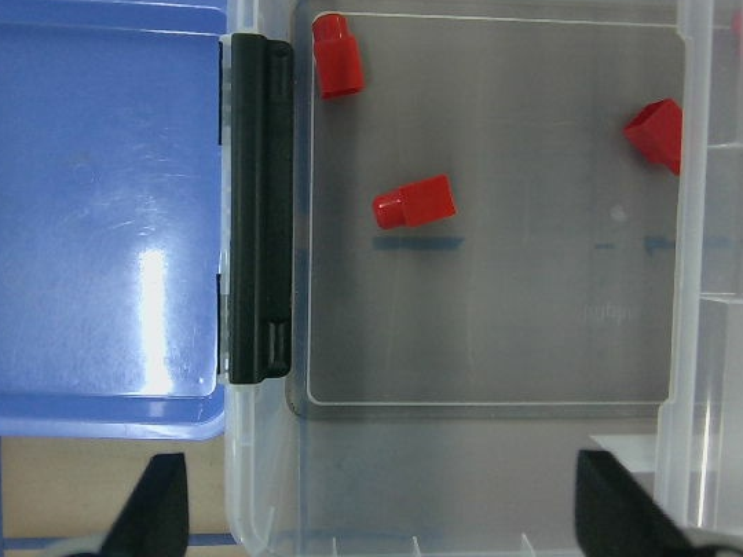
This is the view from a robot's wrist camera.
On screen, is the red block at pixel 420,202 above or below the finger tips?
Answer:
The red block at pixel 420,202 appears above the finger tips in the frame.
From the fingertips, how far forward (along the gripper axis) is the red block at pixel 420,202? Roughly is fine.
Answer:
The red block at pixel 420,202 is 31 cm ahead.
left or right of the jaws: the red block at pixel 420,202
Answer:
Right.
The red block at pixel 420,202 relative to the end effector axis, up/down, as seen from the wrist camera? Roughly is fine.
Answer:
Target offset 4 cm up.
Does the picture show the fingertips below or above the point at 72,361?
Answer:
In the picture, the fingertips are below the point at 72,361.
